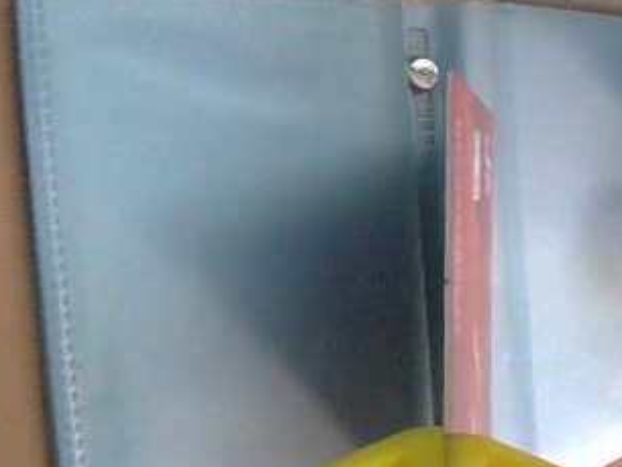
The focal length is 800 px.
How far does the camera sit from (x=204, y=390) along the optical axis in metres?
0.12

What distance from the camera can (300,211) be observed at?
12.8 centimetres

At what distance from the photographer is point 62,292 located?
0.364 feet

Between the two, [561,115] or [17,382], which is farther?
[561,115]

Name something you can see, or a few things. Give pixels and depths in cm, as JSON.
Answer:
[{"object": "pinkish-tan card holder", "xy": [192, 251], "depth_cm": 11.9}, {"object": "red credit card", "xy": [465, 251], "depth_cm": 12.1}]

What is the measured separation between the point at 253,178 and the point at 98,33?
3.0 centimetres

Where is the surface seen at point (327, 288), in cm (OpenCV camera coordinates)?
(0.3, 0.9, 13.1)

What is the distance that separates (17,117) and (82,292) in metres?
0.02

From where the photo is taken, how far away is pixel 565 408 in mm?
156

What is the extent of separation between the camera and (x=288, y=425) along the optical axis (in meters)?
0.13

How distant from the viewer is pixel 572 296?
0.16 m

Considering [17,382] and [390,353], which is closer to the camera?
[17,382]

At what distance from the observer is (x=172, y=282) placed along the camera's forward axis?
0.12 m

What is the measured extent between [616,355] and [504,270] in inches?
1.58

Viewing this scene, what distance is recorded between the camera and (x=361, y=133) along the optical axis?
5.24 inches

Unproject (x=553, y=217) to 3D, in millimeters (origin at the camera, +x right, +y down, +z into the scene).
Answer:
(48, -3, 153)

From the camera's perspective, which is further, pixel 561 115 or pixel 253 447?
pixel 561 115

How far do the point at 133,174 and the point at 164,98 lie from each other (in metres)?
0.01
